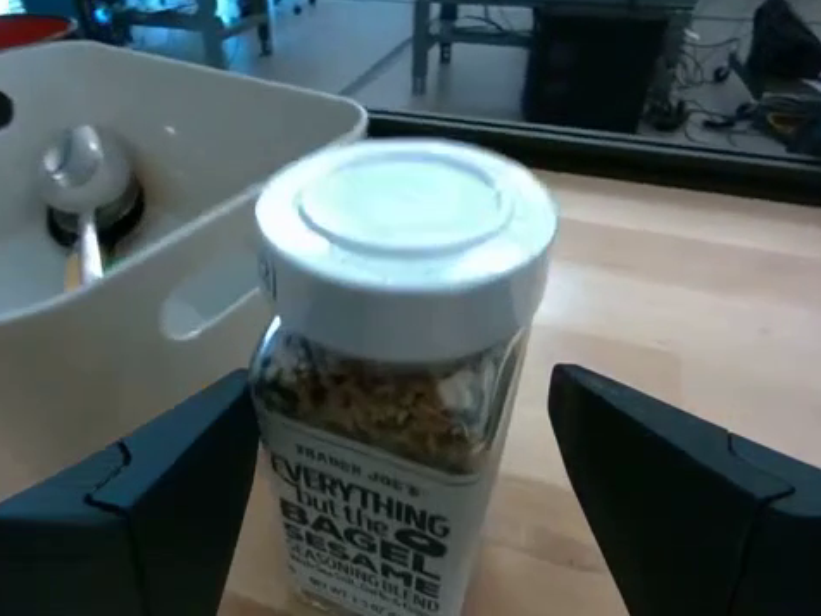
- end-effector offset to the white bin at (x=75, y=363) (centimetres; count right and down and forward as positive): -7.3, -0.1, 1.3
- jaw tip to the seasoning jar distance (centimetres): 4.5
